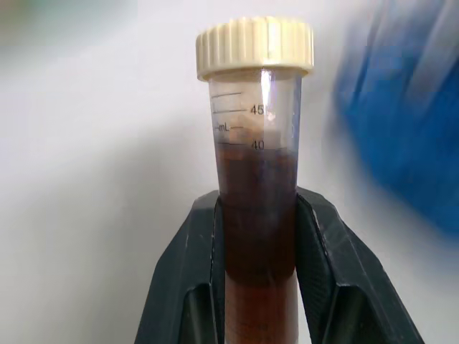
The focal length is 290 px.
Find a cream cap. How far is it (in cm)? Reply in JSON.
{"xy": [259, 42], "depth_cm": 6.8}
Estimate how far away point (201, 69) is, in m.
0.077
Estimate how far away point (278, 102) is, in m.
0.074
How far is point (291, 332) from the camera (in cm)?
9.1
